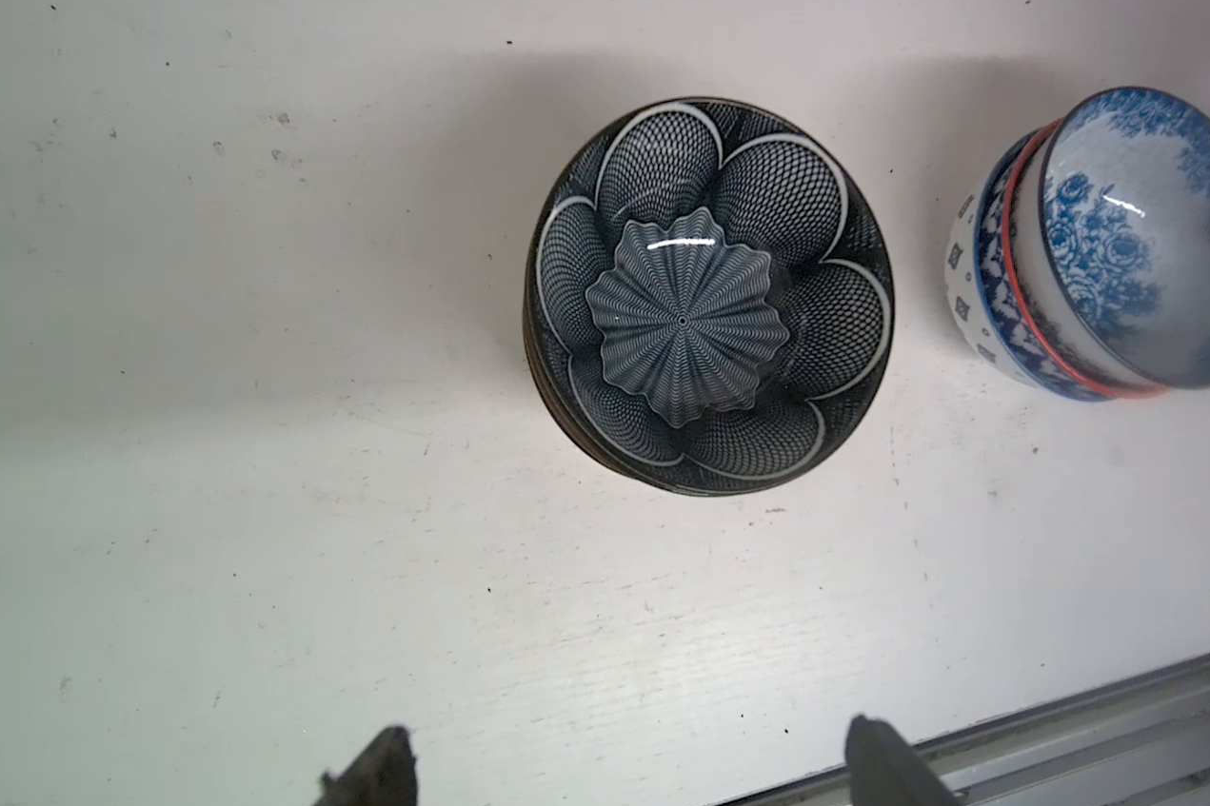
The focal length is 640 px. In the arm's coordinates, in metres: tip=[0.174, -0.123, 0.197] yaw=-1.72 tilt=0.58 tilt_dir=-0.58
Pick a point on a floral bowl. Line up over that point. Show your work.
Floral bowl: pixel (705, 273)
Where the gripper would land: (524, 541)
Error right in the image ≈ 0.060 m
Error up in the image ≈ 0.099 m
Image right, in the arm's axes = (cos(yaw), sin(yaw)) = (cos(-1.72), sin(-1.72)) = (-0.149, -0.989)
Image up, in the arm's axes = (-sin(yaw), cos(yaw)) = (0.989, -0.149)
Move = error right × image right + error up × image up = 0.060 × (-0.149, -0.989) + 0.099 × (0.989, -0.149) = (0.089, -0.074) m
Goal = tip + move = (0.174, -0.123) + (0.089, -0.074) = (0.263, -0.197) m
Length of the move = √(0.089² + (-0.074)²) = 0.116 m
Lined up before the move (within 0.02 m)? 0.116 ≥ 0.02, so no
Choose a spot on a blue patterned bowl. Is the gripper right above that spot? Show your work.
Blue patterned bowl: pixel (1176, 301)
Where the gripper would land: (524, 541)
Error right in the image ≈ 0.278 m
Error up in the image ≈ 0.097 m
Image right, in the arm's axes = (cos(yaw), sin(yaw)) = (cos(-1.72), sin(-1.72)) = (-0.149, -0.989)
Image up, in the arm's axes = (-sin(yaw), cos(yaw)) = (0.989, -0.149)
Move = error right × image right + error up × image up = 0.278 × (-0.149, -0.989) + 0.097 × (0.989, -0.149) = (0.055, -0.289) m
Goal = tip + move = (0.174, -0.123) + (0.055, -0.289) = (0.229, -0.412) m
Length of the move = √(0.055² + (-0.289)²) = 0.294 m
Lined up (within 0.02 m)? 0.294 ≥ 0.02, so no
